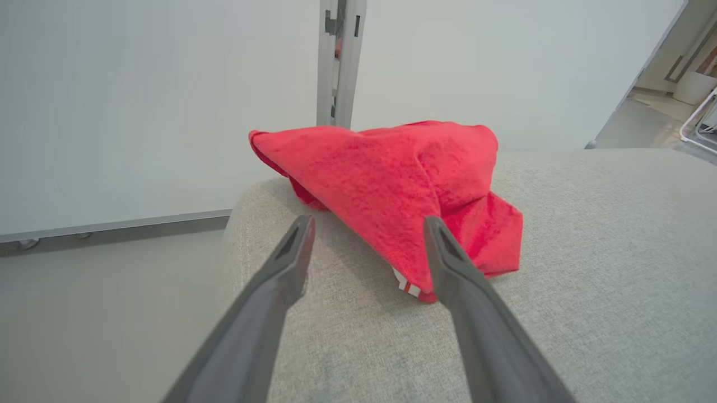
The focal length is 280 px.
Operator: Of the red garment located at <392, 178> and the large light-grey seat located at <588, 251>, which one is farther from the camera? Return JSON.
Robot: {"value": "large light-grey seat"}
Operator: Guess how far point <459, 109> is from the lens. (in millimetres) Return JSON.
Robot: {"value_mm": 700}
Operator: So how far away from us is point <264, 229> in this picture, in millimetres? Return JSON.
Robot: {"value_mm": 283}
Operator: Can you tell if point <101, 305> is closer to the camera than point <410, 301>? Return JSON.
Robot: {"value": false}
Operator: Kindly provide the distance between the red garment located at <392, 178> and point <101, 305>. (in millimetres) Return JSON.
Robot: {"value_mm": 666}
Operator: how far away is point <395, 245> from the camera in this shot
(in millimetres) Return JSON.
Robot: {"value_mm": 170}
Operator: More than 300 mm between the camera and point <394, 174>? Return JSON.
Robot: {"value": false}
